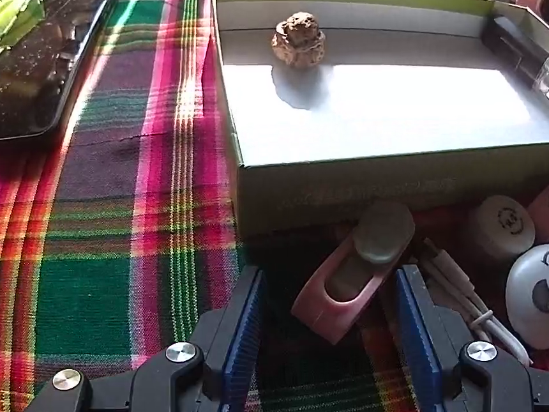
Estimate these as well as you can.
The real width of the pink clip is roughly 1.8 centimeters.
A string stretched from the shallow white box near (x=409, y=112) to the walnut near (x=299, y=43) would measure 6.7 centimeters.
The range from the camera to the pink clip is 10.9 centimeters.
